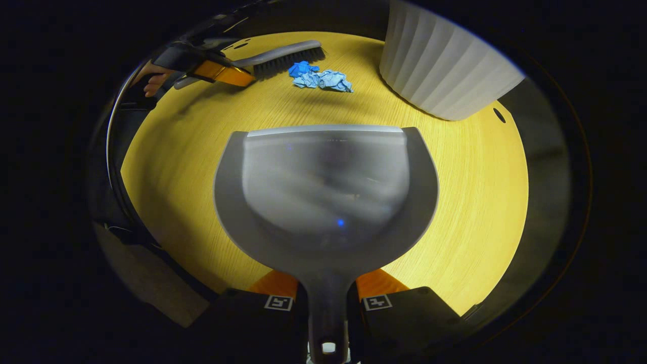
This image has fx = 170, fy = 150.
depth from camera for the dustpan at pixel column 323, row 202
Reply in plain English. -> The dustpan at pixel column 323, row 202 sits about 15.6 cm away.
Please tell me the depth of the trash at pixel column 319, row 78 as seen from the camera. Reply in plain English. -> It's 18.2 cm away.
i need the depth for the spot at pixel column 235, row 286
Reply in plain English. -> 14.7 cm or so.
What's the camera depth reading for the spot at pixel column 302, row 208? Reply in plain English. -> That's 15.6 cm.
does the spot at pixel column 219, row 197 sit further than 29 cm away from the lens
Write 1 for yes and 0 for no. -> 0
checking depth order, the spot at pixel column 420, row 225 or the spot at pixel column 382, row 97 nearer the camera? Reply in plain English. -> The spot at pixel column 420, row 225 is nearer.
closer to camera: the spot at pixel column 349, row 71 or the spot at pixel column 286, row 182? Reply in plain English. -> Should be the spot at pixel column 286, row 182.
